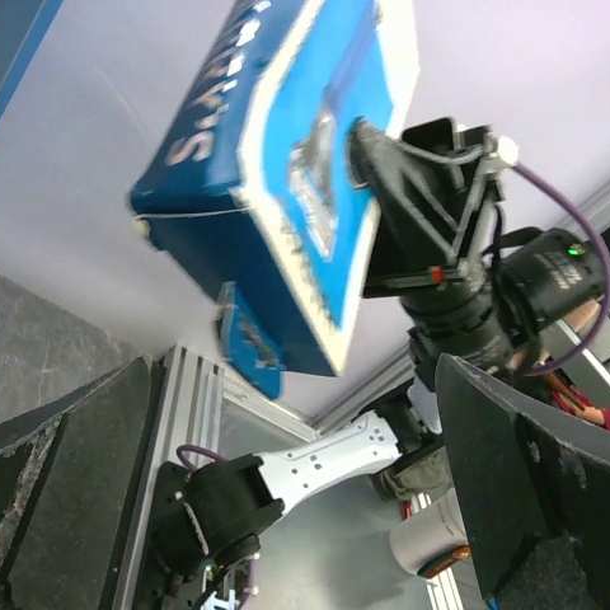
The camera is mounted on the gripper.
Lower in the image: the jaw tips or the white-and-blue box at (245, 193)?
The jaw tips are lower in the image.

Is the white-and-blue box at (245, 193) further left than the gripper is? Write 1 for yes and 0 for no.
1

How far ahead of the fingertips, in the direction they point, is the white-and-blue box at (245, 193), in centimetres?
Around 1.3 centimetres to go.

